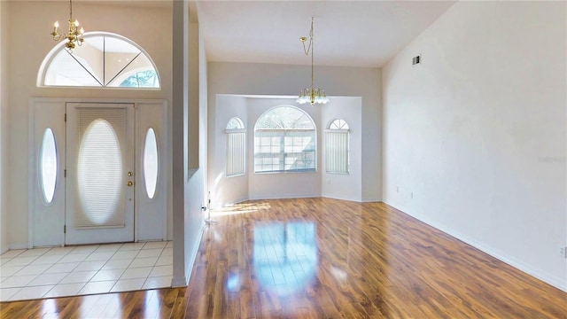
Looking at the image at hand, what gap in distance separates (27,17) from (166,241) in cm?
364

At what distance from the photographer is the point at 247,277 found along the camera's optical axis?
3191mm

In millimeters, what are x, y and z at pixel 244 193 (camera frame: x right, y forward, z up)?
(-970, 7258, -839)

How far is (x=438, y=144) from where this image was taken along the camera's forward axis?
504cm

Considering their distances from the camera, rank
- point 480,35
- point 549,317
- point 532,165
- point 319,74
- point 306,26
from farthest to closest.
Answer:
point 319,74
point 306,26
point 480,35
point 532,165
point 549,317

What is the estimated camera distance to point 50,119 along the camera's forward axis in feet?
13.6

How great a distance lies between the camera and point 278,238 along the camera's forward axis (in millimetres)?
4473

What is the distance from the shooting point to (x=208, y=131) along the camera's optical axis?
6.32 metres

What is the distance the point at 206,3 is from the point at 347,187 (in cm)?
501

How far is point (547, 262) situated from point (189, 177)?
4048 mm

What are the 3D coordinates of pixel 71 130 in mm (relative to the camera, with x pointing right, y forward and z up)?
(-3007, 4180, 408)

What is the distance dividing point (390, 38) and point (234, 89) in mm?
3267

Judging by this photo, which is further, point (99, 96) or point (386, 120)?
point (386, 120)

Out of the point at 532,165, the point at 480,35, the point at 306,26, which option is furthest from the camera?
the point at 306,26

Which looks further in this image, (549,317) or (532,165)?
(532,165)

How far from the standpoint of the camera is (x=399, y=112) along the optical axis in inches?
246

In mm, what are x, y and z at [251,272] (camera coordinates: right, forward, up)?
(-364, 3324, -1273)

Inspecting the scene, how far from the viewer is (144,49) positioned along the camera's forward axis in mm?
4336

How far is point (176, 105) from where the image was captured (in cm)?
301

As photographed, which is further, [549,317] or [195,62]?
[195,62]

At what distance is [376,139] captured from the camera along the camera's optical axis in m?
7.00

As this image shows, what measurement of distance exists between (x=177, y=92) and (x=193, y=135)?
4.36 feet

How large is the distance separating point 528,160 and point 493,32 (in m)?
1.75
